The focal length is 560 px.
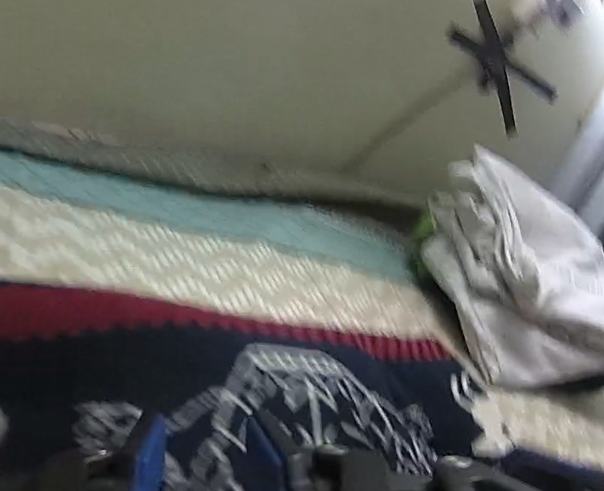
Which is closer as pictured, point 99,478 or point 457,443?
point 99,478

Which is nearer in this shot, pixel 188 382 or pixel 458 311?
pixel 188 382

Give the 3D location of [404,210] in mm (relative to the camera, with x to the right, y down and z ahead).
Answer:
(119, -41, 640)

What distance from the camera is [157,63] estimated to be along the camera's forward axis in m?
0.462

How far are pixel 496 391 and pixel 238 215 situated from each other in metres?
0.262

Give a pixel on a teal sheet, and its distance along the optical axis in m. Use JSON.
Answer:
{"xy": [80, 185], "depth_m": 0.396}

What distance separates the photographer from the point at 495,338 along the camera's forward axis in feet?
1.476

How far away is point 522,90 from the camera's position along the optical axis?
0.678 meters

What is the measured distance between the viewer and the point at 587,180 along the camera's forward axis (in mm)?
771

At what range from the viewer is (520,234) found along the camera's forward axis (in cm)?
49.2

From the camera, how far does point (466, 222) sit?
51.2 cm

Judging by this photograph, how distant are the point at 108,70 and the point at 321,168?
0.255 meters

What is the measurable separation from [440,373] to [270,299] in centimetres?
13.0

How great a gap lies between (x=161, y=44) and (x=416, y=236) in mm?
317

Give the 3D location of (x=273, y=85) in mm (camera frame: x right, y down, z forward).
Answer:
(-25, -155, 526)

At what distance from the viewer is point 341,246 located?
52.4cm

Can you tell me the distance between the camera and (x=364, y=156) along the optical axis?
0.622 meters

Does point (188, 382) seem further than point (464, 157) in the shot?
No
